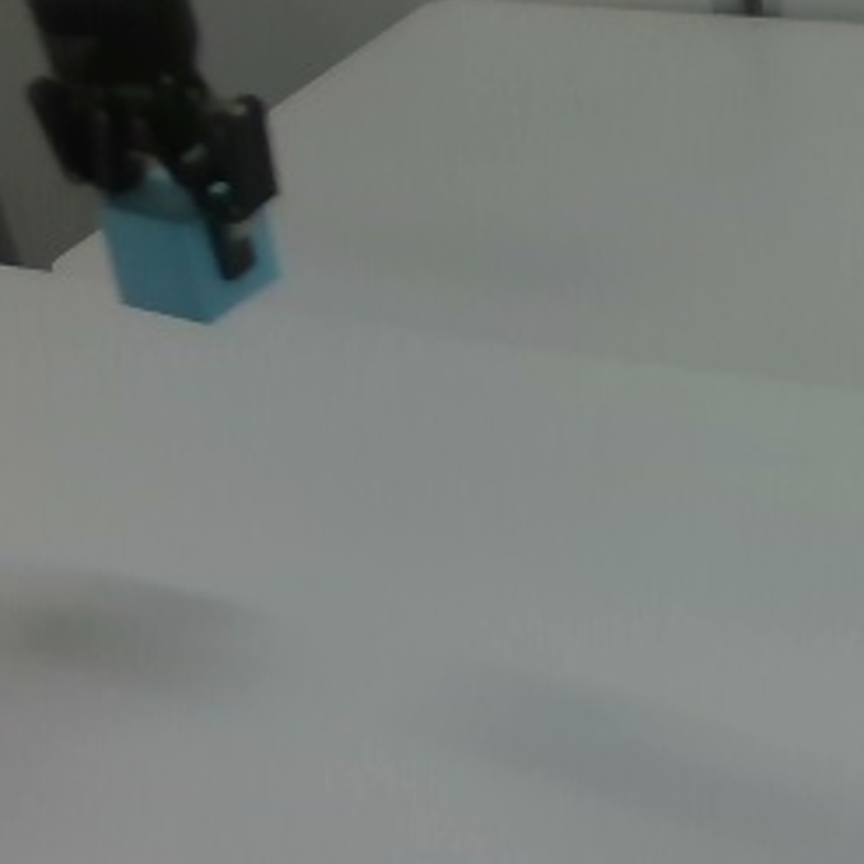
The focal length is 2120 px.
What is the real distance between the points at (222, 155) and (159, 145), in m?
0.04
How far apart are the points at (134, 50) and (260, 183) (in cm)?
9.5
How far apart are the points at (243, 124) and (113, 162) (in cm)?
9.3
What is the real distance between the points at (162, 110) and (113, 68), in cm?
3.8
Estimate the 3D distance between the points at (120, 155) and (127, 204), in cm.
3.2
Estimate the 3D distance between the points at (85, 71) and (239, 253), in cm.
12.5
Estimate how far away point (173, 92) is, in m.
1.05
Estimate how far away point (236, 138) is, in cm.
104.7
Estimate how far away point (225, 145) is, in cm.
104.7
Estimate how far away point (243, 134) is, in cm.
105.1
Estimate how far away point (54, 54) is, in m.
1.03
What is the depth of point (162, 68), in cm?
103.7
